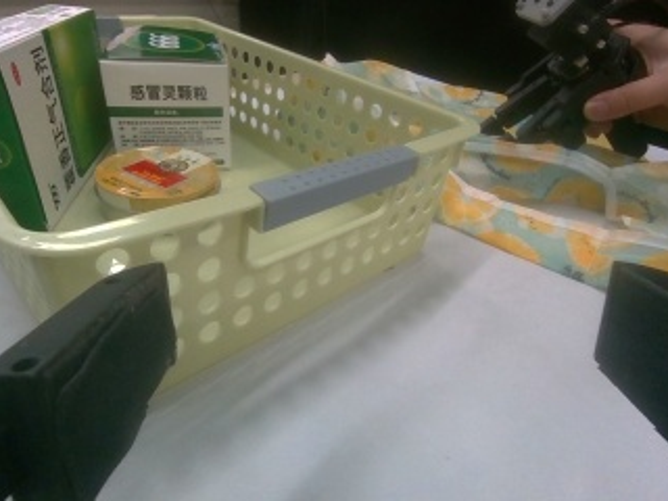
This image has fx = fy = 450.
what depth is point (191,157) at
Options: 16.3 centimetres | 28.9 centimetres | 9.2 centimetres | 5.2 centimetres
28.9 centimetres
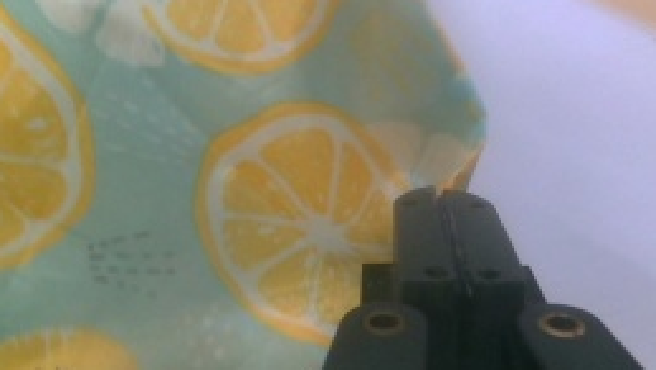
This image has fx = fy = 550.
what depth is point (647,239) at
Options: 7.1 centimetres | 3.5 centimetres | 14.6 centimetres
14.6 centimetres
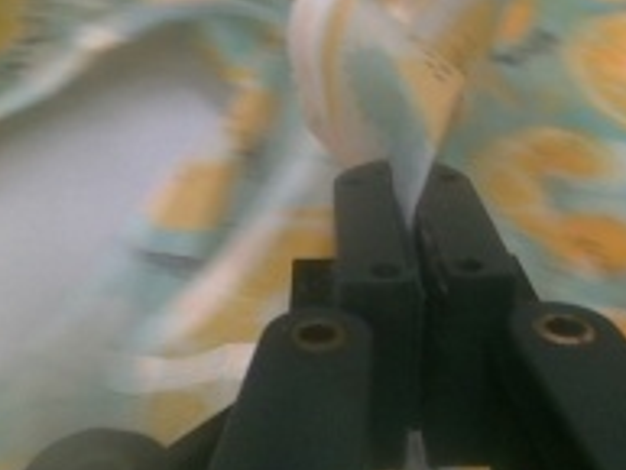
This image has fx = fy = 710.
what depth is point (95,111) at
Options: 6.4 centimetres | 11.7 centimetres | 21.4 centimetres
21.4 centimetres
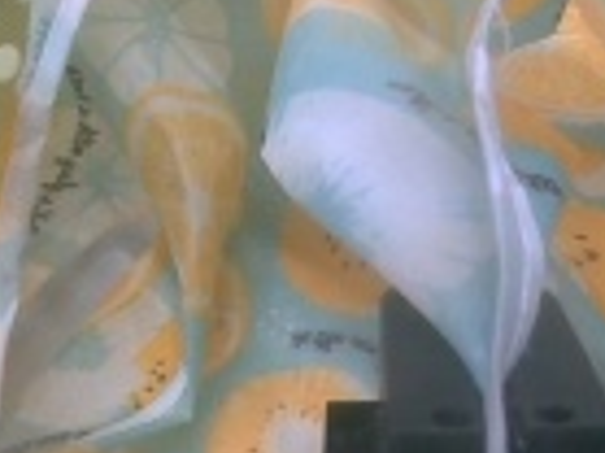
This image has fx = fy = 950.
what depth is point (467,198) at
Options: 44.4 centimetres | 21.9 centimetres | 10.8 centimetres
10.8 centimetres
